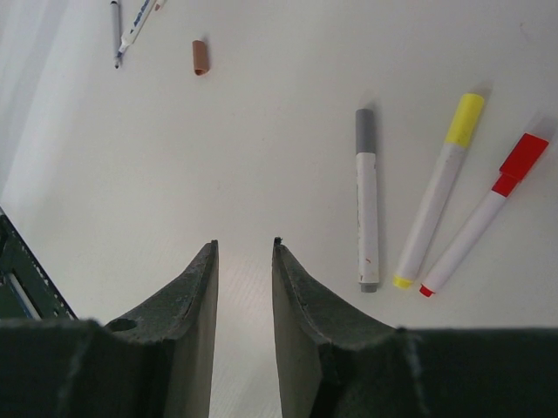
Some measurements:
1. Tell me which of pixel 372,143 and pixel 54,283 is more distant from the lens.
pixel 54,283
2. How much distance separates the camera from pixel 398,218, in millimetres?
250 millimeters
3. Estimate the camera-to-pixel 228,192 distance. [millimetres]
323 millimeters
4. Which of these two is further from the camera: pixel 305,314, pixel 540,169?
pixel 540,169
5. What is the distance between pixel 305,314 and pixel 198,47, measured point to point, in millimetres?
327 millimeters
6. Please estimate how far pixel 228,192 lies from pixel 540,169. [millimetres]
215 millimeters
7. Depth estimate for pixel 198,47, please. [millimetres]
346 millimeters
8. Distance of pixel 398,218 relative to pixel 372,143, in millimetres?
53 millimeters
